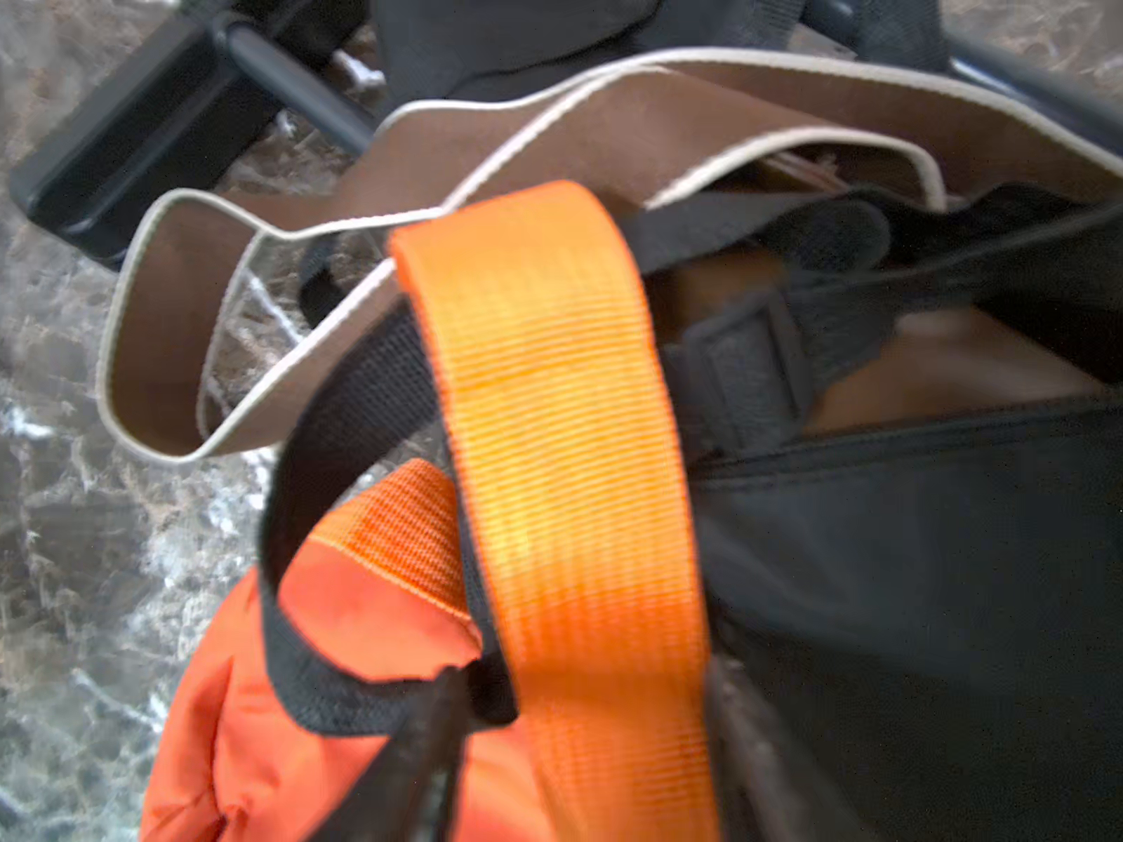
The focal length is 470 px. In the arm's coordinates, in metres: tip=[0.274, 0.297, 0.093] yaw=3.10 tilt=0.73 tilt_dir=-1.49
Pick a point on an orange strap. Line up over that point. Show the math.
Orange strap: pixel (520, 278)
Spot straight below the gripper: (588, 686)
Offset right in the image ≈ -0.008 m
Offset up in the image ≈ 0.064 m
Image right, in the arm's axes = (cos(yaw), sin(yaw)) = (cos(3.10), sin(3.10)) = (-0.999, 0.042)
Image up, in the arm's axes = (-sin(yaw), cos(yaw)) = (-0.042, -0.999)
Move = offset right × image right + offset up × image up = -0.008 × (-0.999, 0.042) + 0.064 × (-0.042, -0.999) = (0.005, -0.064) m
Target = tip + move = (0.274, 0.297) + (0.005, -0.064) = (0.279, 0.233) m
Distance to move = √(0.005² + (-0.064)²) = 0.064 m
Lined up before moving (within 0.02 m)? 0.064 ≥ 0.02, so no
